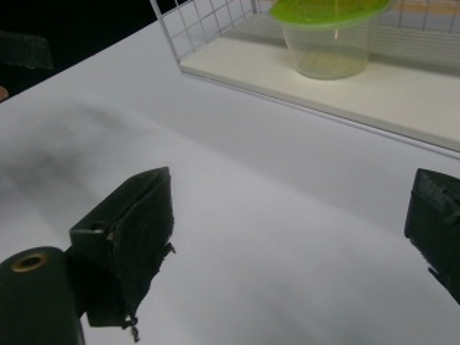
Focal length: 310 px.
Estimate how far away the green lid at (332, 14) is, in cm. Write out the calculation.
Real span: about 8.7 cm
Edges: (272, 14), (375, 14)
Span in the image = 375 - 272 = 103 px
Distance = focal length * real span / span in the image = 310 * 8.7 / 103 = 26.2 cm
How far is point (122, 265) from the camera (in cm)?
6.7
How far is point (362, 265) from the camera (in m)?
0.183
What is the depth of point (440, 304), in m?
0.161
